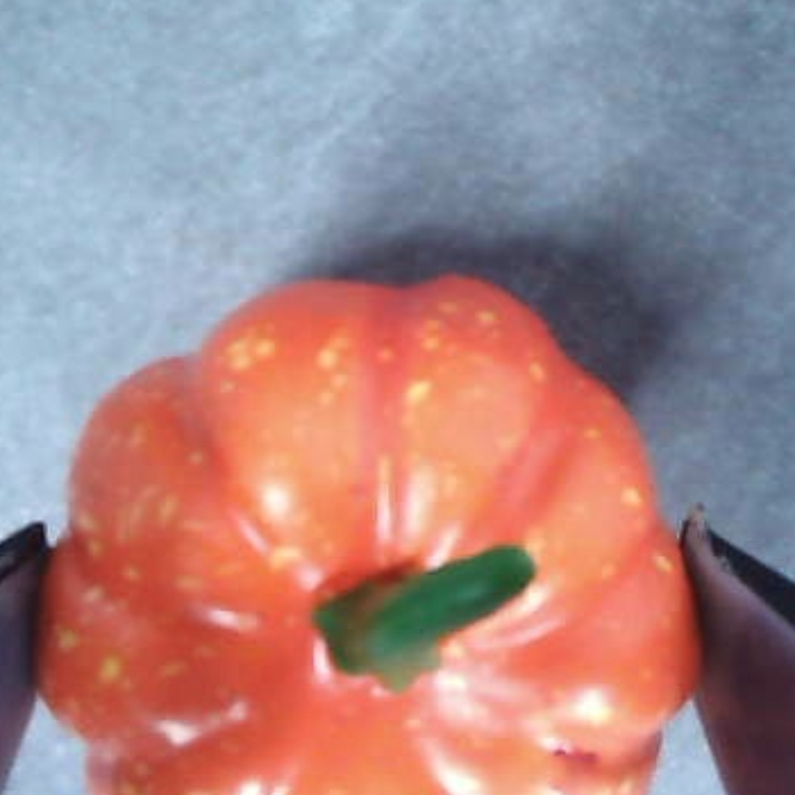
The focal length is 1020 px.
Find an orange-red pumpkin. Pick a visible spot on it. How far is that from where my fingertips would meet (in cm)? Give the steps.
Where the fingertips would meet: pixel (364, 550), depth ≈ 13.4 cm
Orange-red pumpkin: pixel (373, 673), depth ≈ 9.3 cm
Ahead = object depth - fingertip depth = 9.3 - 13.4 = -4.1 cm
Right of the fingertips ≈ 0.1 cm
Down from the fingertips ≈ 0.3 cm
Total distance = sqrt(ahead^2 + right^2 + down^2) = sqrt((-4.1)^2 + 0.1^2 + 0.3^2) = 4.1 cm
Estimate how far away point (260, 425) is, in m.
0.100
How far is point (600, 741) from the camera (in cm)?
8.1
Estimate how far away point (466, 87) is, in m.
0.153
